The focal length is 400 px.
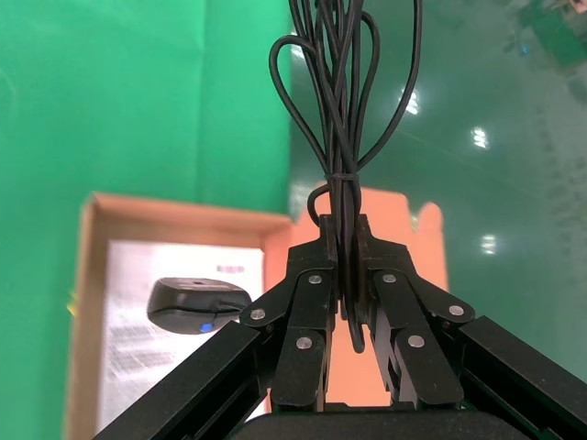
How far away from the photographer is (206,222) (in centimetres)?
37.5

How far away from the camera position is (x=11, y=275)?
306 millimetres

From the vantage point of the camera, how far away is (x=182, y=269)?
37.7 cm

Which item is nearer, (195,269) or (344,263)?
(344,263)

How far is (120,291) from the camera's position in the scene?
13.51 inches

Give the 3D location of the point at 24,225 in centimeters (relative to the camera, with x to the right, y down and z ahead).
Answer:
(-20.5, 0.5, 31.7)

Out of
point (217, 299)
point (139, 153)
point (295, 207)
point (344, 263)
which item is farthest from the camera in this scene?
point (295, 207)

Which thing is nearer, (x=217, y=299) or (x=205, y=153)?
(x=217, y=299)

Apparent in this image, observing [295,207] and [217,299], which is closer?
[217,299]

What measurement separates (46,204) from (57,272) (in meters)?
0.055

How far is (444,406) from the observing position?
7.1cm

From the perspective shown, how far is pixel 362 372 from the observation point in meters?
0.404

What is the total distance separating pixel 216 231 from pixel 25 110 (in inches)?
7.23

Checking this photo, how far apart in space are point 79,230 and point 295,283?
0.931 ft

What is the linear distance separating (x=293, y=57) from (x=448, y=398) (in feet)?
1.700

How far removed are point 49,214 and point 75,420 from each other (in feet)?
0.518

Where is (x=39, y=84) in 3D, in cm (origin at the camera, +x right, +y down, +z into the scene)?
(-20.8, -11.1, 34.2)

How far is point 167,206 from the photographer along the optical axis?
330 millimetres

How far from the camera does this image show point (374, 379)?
409mm

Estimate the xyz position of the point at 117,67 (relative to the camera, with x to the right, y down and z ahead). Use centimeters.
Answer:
(-16.3, -14.3, 38.4)

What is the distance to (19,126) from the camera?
328 mm

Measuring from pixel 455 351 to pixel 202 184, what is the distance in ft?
1.153

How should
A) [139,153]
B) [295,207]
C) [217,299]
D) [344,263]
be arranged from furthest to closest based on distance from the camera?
[295,207] > [139,153] > [217,299] > [344,263]
